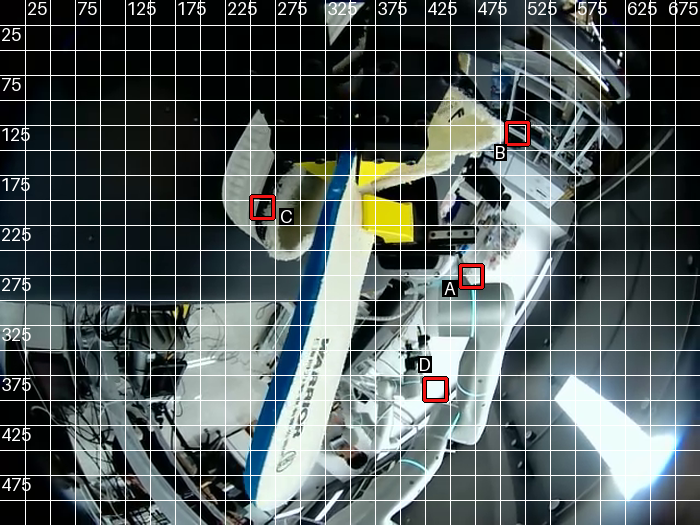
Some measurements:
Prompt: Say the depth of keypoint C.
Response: 0.12 meters

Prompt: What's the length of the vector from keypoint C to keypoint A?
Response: 4.63 meters

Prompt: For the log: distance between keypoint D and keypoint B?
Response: 4.74 meters

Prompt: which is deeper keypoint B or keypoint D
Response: keypoint D

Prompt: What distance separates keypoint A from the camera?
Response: 4.05 meters

